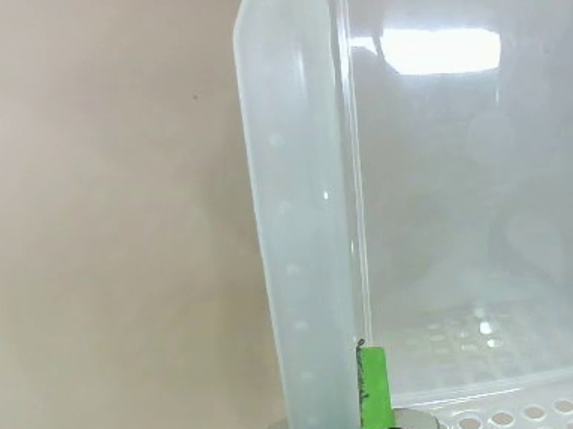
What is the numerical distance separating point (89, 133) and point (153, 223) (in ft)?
0.13

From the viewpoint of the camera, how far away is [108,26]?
17.0 centimetres

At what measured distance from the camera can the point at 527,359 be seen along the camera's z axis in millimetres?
199

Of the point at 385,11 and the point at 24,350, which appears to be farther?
the point at 24,350

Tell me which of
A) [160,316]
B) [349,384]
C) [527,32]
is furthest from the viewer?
[160,316]

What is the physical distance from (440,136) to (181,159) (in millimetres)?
87

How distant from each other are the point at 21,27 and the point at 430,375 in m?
0.20

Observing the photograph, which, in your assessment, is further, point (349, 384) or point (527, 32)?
point (527, 32)

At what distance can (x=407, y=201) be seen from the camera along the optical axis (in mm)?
178

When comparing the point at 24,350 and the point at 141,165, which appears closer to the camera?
the point at 141,165

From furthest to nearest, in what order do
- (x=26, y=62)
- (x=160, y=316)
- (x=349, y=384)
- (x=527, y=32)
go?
1. (x=160, y=316)
2. (x=26, y=62)
3. (x=527, y=32)
4. (x=349, y=384)

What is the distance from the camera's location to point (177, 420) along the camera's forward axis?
0.729ft

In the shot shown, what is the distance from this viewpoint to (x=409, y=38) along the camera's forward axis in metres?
0.16

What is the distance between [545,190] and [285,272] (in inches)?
4.99

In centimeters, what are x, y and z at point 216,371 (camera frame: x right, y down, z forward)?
(-2.9, 6.3, 21.1)

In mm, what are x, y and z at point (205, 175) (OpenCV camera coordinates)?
(-28, -13, 184)

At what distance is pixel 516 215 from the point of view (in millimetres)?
176

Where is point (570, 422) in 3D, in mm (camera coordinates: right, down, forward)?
(111, 83, 183)

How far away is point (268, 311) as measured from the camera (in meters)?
0.20

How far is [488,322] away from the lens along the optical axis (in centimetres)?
19.2

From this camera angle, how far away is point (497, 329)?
194 millimetres

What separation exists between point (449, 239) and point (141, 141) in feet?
0.37

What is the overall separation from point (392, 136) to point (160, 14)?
0.09m
